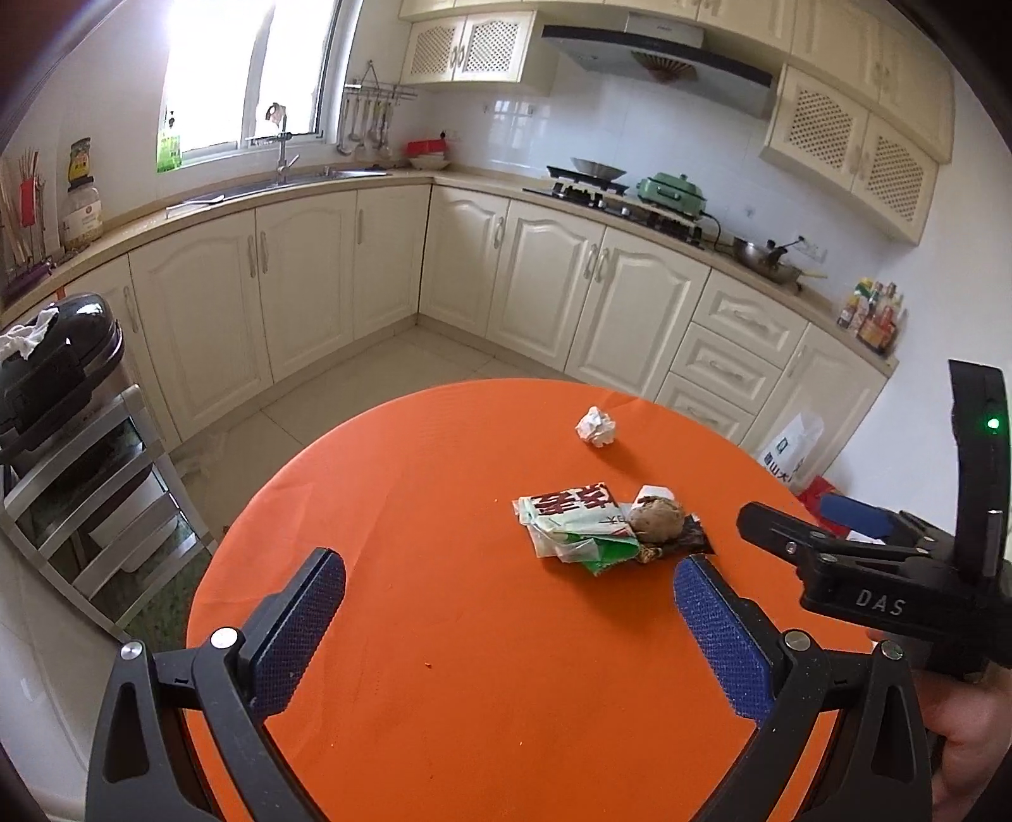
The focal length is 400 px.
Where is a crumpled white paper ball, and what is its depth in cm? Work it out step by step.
Position in the image: (595, 427)
Opposite edges: (582, 417), (613, 442)
Apparent span = sqrt((613 - 582)^2 + (442 - 417)^2) = 40 px
Real span: about 4.2 cm
Depth = focal length * real span / apparent span = 400 * 4.2 / 40 = 42.0 cm
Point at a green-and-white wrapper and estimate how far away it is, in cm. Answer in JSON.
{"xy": [573, 519], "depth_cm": 30.5}
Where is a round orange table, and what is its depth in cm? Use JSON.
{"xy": [442, 664], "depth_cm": 22.6}
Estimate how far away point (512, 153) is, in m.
1.764
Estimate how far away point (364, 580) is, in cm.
25.9
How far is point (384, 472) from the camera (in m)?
0.337
